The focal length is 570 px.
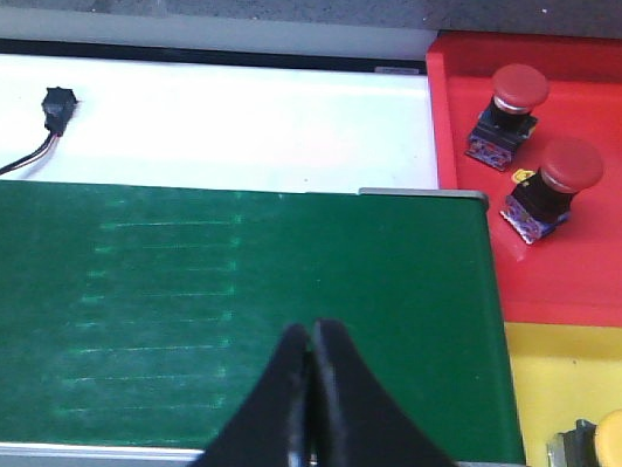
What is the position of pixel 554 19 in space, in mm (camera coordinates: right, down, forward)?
(182, -160, 429)

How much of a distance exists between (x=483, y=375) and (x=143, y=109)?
0.327 meters

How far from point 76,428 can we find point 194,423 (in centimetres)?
5.4

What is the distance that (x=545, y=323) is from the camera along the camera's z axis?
34.9 cm

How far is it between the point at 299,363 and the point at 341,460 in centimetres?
2.6

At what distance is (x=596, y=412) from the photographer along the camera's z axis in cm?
35.5

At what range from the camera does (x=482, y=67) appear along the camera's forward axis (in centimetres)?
47.9

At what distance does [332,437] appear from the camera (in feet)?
0.249

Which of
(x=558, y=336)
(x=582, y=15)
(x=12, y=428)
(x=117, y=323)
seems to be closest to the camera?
(x=12, y=428)

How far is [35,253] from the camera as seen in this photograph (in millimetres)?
319

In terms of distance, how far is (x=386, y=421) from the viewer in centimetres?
7.8

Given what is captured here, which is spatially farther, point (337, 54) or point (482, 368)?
point (337, 54)

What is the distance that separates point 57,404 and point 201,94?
0.911ft

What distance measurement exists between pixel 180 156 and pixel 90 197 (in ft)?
0.378

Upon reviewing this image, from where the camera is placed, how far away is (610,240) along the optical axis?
412 millimetres

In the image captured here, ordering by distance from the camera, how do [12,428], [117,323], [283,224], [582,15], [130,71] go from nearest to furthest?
1. [12,428]
2. [117,323]
3. [283,224]
4. [582,15]
5. [130,71]

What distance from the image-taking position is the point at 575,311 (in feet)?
1.160

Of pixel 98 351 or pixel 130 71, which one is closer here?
pixel 98 351

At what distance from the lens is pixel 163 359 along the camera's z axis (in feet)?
0.960

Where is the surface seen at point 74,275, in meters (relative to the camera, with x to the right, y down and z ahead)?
(-0.128, 0.023, 0.313)

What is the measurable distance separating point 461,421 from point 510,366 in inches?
1.64

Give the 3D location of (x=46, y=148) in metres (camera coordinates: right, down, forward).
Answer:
(-0.199, -0.064, 0.432)

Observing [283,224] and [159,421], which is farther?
[283,224]
